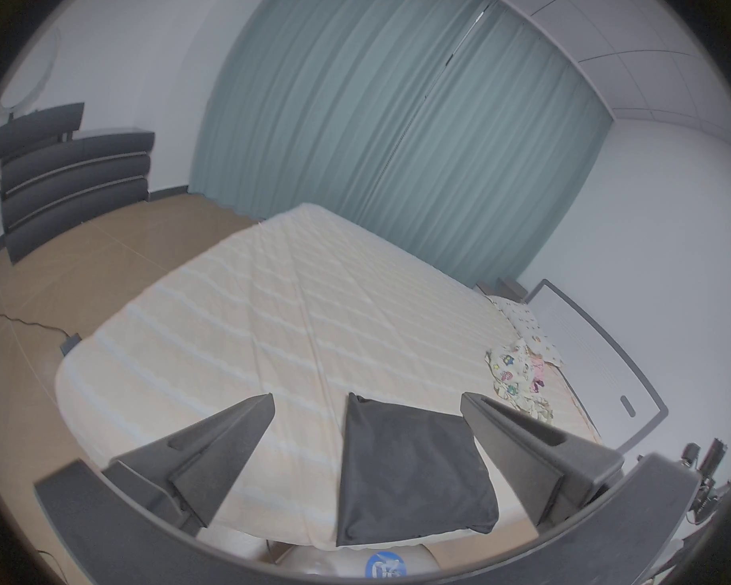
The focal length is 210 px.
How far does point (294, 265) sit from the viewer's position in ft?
1.976

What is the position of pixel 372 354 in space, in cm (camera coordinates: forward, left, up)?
(46.9, -1.6, -14.4)

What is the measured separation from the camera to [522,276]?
1824mm

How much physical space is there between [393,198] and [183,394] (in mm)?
1698

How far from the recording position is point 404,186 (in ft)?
4.974

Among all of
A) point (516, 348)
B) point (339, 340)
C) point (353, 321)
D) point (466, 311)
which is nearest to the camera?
point (339, 340)

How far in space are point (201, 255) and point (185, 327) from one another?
0.232m

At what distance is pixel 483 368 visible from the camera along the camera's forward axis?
0.669 metres

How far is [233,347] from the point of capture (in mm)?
308

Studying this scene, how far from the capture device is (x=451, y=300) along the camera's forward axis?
1095 millimetres

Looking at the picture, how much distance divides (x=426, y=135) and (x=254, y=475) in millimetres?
1891

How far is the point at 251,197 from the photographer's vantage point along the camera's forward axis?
158.6 cm

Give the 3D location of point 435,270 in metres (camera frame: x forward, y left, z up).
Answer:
(1.453, -0.506, 0.157)

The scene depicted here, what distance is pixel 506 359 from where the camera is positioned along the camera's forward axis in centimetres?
66.6

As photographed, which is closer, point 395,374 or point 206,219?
point 395,374

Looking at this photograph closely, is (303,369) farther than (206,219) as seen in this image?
No

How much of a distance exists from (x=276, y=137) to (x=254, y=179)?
39.6 cm

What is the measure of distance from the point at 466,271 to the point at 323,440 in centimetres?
196.2

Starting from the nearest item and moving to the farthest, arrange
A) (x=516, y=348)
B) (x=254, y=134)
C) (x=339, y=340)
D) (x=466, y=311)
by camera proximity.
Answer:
(x=339, y=340)
(x=516, y=348)
(x=466, y=311)
(x=254, y=134)

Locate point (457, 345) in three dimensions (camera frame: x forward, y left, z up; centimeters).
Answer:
(70.8, -33.8, -19.5)

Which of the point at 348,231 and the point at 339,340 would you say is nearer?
the point at 339,340

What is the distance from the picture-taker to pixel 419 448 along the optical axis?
0.297 metres

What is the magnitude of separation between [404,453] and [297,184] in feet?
5.937
